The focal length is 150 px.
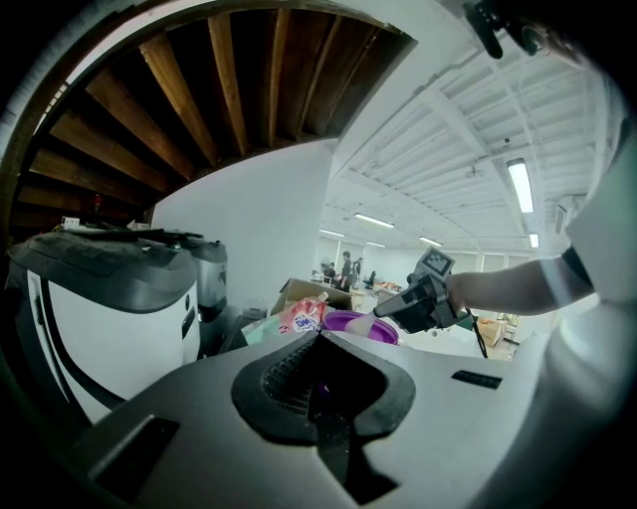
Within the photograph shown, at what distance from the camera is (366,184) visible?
2.33 m

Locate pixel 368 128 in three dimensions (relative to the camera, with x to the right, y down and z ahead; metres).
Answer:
(0.476, -1.191, 1.111)

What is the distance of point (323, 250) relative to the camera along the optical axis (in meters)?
5.71

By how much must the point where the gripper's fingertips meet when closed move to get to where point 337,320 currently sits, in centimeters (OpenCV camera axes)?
(4.5, 11.3, 25.8)

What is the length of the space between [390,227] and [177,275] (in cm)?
454.0

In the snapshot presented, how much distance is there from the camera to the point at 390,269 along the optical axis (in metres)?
5.71

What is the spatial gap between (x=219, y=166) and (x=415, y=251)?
629.7 centimetres

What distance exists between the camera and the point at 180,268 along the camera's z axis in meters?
0.35

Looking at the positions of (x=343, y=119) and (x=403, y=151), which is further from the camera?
(x=403, y=151)

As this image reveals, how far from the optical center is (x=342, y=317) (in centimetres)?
37.7

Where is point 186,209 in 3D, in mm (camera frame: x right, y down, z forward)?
(-1229, -444, 1117)

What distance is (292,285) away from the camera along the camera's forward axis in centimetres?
102.1

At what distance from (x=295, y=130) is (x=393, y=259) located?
18.782ft

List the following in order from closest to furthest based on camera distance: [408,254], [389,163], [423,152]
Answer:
1. [423,152]
2. [389,163]
3. [408,254]

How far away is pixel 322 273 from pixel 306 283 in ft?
15.86

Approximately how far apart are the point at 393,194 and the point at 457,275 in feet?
9.24

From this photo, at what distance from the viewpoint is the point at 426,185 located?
2.03m

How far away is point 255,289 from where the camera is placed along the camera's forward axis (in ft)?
4.61

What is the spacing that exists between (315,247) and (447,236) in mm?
4663

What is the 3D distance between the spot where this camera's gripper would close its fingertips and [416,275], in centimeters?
27.7

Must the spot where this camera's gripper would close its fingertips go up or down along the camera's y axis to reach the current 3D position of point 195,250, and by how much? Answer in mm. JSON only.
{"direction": "up", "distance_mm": 92}

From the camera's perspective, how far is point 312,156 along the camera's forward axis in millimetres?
1453

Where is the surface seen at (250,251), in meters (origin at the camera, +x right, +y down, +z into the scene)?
(-0.637, -0.051, 1.356)

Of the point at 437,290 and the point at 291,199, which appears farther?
the point at 291,199

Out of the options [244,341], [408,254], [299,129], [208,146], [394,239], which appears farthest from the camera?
[408,254]

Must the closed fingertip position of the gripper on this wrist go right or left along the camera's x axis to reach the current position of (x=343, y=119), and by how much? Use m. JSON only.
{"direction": "right", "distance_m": 0.263}

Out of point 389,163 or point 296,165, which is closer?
point 296,165
